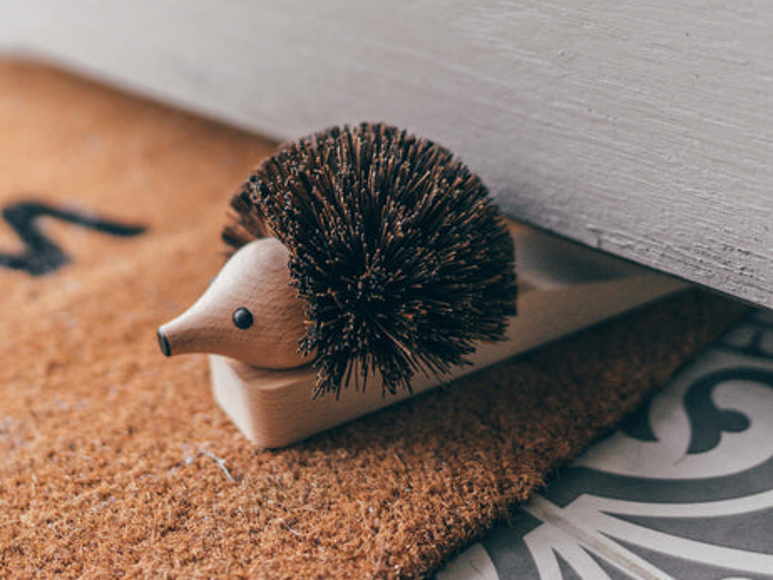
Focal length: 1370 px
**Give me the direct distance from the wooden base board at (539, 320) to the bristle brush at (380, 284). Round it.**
Approx. 8 cm

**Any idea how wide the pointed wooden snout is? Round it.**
Approx. 4 cm

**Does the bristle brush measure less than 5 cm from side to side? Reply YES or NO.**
NO

